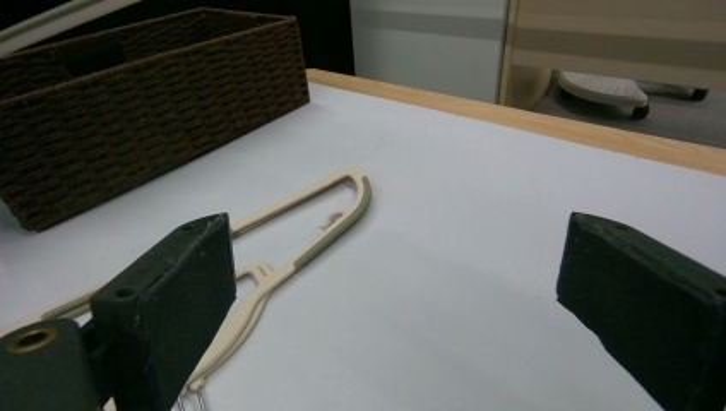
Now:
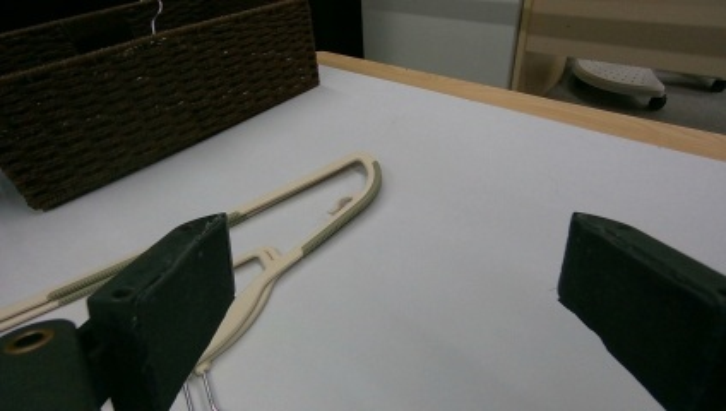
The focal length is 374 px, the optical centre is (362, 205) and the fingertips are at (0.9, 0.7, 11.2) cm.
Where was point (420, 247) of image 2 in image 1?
[410, 259]
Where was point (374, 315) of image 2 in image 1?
[366, 327]
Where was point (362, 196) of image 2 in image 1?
[352, 210]
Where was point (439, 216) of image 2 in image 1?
[428, 229]
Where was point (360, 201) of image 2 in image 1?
[350, 215]
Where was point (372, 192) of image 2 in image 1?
[362, 207]
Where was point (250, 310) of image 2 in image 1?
[244, 326]
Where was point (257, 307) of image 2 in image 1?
[250, 322]
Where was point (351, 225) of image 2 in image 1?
[342, 239]
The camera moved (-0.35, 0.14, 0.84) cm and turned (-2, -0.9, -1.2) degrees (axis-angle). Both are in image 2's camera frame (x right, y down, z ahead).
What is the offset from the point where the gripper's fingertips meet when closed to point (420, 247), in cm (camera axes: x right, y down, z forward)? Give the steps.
In image 1: (410, 259)
Lens distortion: small
Without the rotation = (410, 259) rotated by (2, 0.9, 1.2) degrees = (415, 247)
Disparity in x = 415 − 420 = -5 px, too small to triangulate
Depth ≈ 28.2 cm
Right of the camera = (x − centre x) × depth ÷ focal length = (420 − 362) × 28.2 ÷ 374 = 4.4 cm
Down from the camera = (y − centre y) × depth ÷ focal length = (247 − 205) × 28.2 ÷ 374 = 3.2 cm
Offset = (right, down, depth) − fingertips = (4.4, 3.2, 28.2) − (0.9, 0.7, 11.2) = (3.5, 2.5, 17.0) cm
Between the fingers? no
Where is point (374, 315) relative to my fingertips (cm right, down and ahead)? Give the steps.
In image 1: (366, 327)
Lens distortion: small
Without the rotation = (366, 327) rotated by (2, 0.9, 1.2) degrees = (369, 313)
Disparity in x = 369 − 374 = -5 px, too small to triangulate
Depth ≈ 24.0 cm
Right of the camera = (x − centre x) × depth ÷ focal length = (374 − 362) × 24.0 ÷ 374 = 0.8 cm
Down from the camera = (y − centre y) × depth ÷ focal length = (315 − 205) × 24.0 ÷ 374 = 7.1 cm
Offset = (right, down, depth) − fingertips = (0.8, 7.1, 24.0) − (0.9, 0.7, 11.2) = (-0.1, 6.4, 12.8) cm
Between the fingers? no
